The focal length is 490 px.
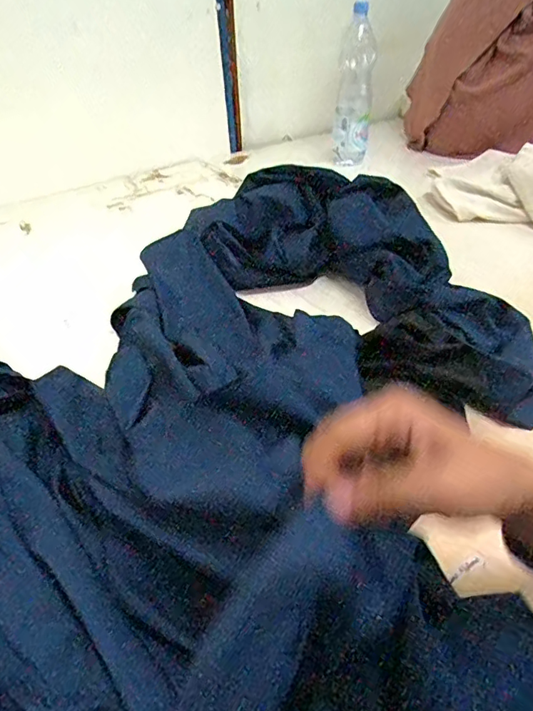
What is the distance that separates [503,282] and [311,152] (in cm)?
73.8

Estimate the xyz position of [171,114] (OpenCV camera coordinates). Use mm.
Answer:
(-245, -623, 1278)

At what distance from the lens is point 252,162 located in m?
1.500

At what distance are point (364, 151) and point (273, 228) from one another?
54.4cm

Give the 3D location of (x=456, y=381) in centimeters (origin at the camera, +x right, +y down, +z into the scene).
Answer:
(20.9, 2.9, 54.3)

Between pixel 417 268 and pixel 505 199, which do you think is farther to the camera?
pixel 505 199

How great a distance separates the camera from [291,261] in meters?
0.758

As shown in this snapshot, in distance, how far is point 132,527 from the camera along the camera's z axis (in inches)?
15.80

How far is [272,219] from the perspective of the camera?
30.68 inches

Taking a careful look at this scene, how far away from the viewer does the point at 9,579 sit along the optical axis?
371mm

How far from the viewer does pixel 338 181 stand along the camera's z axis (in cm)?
78.0

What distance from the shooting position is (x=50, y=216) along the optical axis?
102.4 cm

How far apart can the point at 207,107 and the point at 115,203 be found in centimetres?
41.1

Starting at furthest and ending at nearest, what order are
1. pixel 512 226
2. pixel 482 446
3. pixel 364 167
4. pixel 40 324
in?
1. pixel 364 167
2. pixel 512 226
3. pixel 40 324
4. pixel 482 446

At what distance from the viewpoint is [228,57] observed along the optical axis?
52.63 inches

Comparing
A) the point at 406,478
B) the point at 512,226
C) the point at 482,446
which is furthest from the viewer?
the point at 512,226

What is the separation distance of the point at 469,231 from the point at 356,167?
43.9 centimetres

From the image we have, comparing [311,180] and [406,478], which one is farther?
[311,180]

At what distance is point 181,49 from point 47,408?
1.061 meters

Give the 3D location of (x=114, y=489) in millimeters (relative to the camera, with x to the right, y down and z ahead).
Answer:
(-132, 117, 426)

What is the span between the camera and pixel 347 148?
3.958 feet

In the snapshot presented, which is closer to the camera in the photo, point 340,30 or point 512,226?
point 512,226

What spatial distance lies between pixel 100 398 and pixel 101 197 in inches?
29.17
